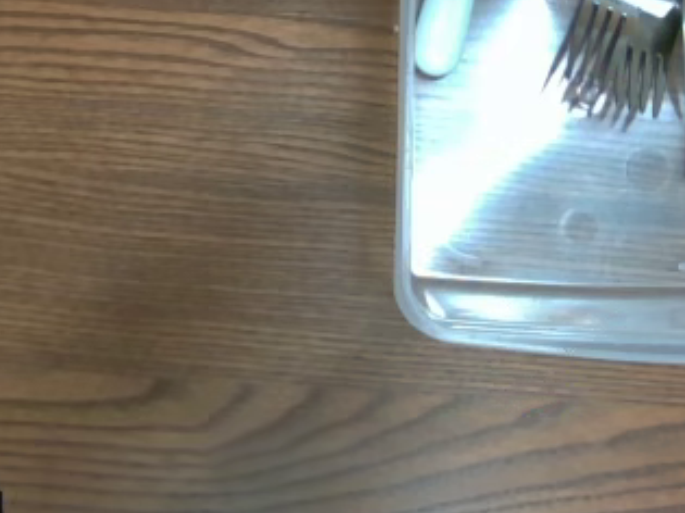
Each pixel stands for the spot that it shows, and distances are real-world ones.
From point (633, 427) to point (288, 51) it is 9 in.
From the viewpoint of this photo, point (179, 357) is 12 in away.
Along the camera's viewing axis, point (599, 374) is 12 in out.
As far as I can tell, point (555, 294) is 12 in from the camera.
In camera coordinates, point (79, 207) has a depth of 12 in.
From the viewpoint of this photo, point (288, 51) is 12 in away.
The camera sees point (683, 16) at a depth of 12 in.
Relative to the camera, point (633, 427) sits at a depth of 12 in.
